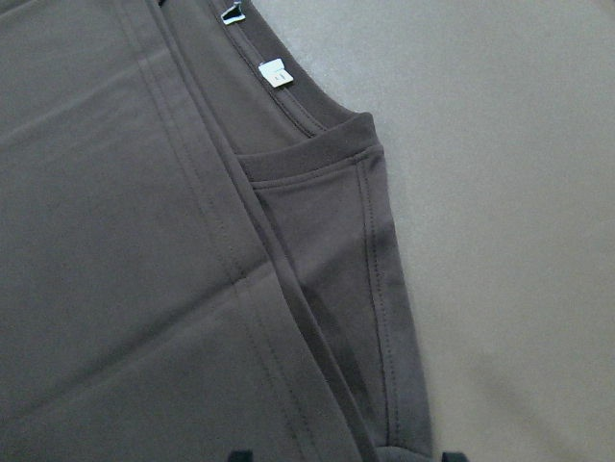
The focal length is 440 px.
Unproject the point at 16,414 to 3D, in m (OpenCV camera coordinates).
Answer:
(-0.127, 0.080, 0.192)

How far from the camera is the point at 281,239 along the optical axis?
207 mm

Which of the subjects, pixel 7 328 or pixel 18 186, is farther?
pixel 18 186

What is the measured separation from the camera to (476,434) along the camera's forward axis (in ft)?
0.549

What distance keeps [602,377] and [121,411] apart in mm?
193

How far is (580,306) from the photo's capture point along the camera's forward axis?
0.180 metres

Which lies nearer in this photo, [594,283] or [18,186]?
[594,283]

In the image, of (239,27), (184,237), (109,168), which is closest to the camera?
(184,237)

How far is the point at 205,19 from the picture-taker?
0.887 ft

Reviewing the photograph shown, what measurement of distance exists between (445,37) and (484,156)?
7.7cm

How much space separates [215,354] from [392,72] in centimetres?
16.8

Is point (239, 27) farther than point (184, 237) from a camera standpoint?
Yes

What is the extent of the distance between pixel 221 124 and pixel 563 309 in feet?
0.602

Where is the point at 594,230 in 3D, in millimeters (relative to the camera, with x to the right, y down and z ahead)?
(123, 0, 191)

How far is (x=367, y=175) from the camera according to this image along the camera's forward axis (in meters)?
0.213

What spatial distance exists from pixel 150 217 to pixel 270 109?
0.084 meters

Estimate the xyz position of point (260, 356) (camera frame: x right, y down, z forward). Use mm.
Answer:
(-20, 54, 188)

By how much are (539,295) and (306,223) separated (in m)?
0.104

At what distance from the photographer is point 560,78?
222 millimetres

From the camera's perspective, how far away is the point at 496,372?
0.175 m

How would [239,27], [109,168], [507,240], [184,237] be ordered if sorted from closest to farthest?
[507,240] < [184,237] < [109,168] < [239,27]

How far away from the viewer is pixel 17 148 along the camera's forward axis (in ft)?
0.824

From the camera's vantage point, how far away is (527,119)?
21.5cm
